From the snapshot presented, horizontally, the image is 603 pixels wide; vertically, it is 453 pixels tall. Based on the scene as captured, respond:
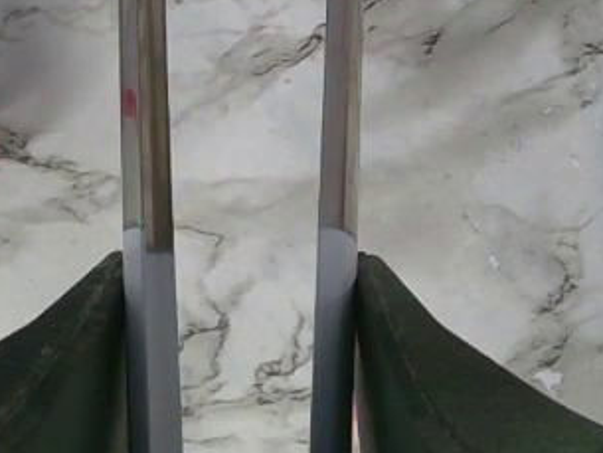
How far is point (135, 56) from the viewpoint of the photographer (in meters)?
0.136

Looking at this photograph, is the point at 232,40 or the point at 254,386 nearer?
the point at 232,40

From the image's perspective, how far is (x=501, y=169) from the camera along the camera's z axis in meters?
0.237

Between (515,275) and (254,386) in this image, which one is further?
(254,386)

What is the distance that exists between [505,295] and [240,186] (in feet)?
0.274

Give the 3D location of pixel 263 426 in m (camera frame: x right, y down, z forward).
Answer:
(-0.012, 0.064, 0.282)

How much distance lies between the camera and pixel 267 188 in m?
0.245

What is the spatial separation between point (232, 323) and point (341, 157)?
13.7 centimetres

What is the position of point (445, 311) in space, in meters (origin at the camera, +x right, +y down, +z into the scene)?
(0.043, 0.025, 0.257)

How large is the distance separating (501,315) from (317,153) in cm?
7.4

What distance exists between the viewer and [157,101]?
13.8cm

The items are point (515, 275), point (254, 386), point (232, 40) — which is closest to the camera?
point (232, 40)

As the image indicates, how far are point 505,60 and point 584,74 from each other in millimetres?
21

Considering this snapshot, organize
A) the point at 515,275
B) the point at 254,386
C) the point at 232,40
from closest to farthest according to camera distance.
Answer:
the point at 232,40, the point at 515,275, the point at 254,386

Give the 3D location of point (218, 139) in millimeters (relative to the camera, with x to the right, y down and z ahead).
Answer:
(-23, -25, 240)

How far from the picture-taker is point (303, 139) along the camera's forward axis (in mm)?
238

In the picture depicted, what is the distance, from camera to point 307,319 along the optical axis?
263 mm

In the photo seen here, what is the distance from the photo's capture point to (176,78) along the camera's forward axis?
0.233 meters

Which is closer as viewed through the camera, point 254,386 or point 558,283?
point 558,283

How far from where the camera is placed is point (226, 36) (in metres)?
0.227

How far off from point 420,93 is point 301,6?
0.129 feet

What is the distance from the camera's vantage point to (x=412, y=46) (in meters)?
0.224

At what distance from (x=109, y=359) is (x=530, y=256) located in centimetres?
16.4
